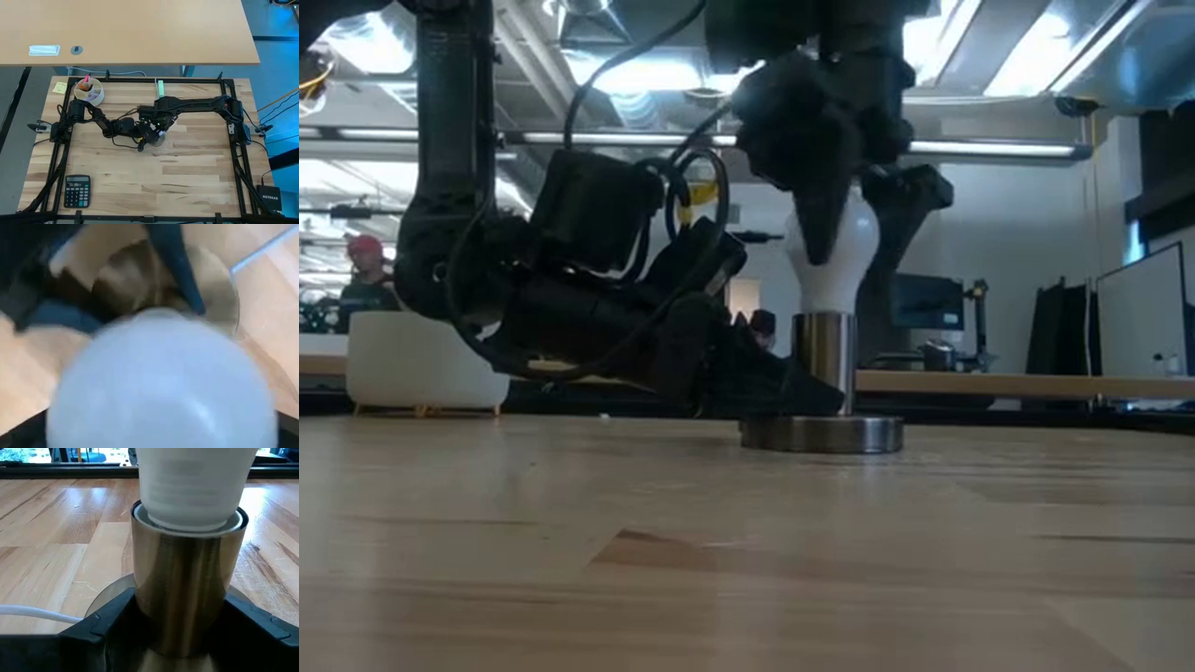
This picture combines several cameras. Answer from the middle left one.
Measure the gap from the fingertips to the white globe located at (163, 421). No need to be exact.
47 mm

